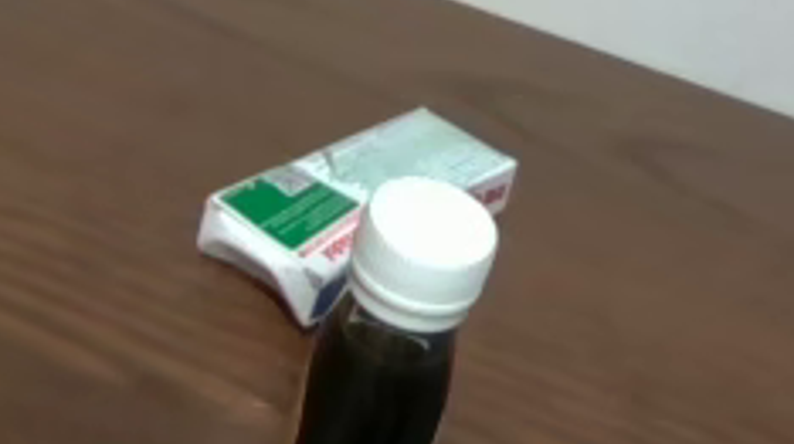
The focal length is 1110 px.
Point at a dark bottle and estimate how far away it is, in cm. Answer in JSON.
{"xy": [425, 242], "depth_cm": 23.1}
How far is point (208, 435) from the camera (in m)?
0.32
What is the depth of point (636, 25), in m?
0.61
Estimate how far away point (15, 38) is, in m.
0.47
